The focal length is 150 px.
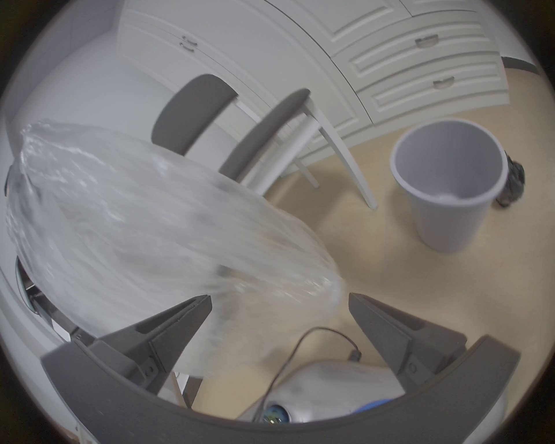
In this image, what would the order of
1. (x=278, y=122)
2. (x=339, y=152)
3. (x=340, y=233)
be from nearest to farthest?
1. (x=278, y=122)
2. (x=339, y=152)
3. (x=340, y=233)

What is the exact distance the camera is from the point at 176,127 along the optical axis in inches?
18.07

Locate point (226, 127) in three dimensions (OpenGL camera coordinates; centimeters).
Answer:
(-35.4, 66.2, -91.0)

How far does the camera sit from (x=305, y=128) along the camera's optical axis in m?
0.299

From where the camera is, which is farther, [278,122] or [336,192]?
[336,192]

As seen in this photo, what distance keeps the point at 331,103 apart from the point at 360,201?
1.612 ft

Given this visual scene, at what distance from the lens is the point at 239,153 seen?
0.277m

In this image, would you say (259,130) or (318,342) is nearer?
(259,130)

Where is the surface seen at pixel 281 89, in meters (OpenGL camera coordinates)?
(0.018, 0.655, -0.589)

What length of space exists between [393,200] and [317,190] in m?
0.410

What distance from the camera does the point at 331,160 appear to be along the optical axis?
844 millimetres

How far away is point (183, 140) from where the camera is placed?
487mm

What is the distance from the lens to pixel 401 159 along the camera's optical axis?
0.821 ft

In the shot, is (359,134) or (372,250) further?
(359,134)

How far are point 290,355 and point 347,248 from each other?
1.375 ft

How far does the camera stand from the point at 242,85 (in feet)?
2.007

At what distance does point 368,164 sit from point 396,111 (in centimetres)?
30.0

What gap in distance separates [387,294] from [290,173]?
1.038 meters

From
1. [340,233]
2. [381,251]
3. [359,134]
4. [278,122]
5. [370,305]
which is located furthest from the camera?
[359,134]

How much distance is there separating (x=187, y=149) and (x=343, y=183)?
70.5 cm

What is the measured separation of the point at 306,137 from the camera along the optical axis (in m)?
0.306

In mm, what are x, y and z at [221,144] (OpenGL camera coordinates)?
(-430, 596, -1040)

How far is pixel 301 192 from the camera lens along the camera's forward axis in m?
0.903
